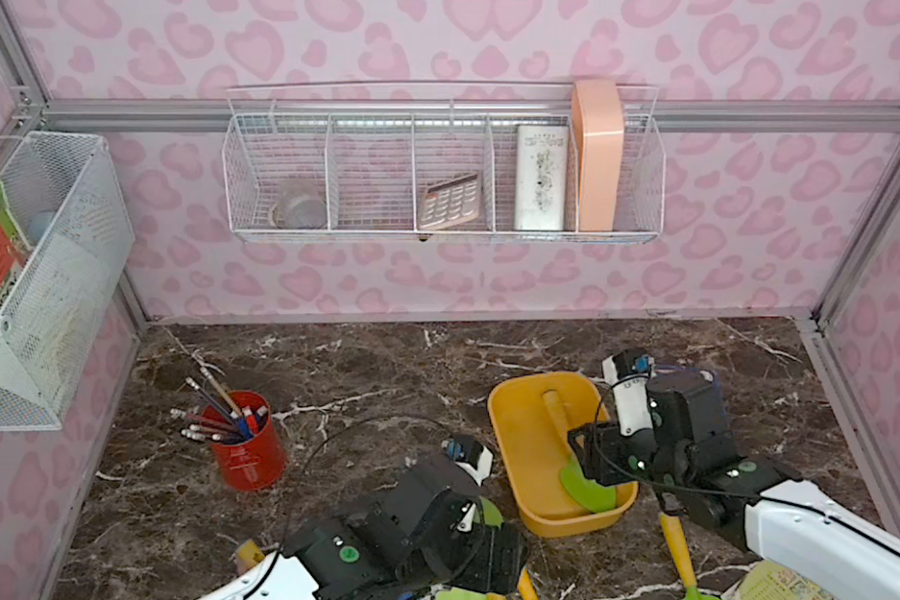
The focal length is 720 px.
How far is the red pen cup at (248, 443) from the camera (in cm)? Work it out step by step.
True size ≈ 15.3 cm
Edges: (232, 392), (263, 494)
Size in pixels = √((263 - 232)² + (494 - 392)²) = 107 px
Distance from the camera = focal length × true size / size in pixels = 720 × 15.3 / 107 = 103.0 cm
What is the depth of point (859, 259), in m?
1.149
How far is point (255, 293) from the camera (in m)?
1.240
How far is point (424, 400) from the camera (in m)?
1.128
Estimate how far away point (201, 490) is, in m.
1.028
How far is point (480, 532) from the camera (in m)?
0.687
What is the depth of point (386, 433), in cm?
109.1
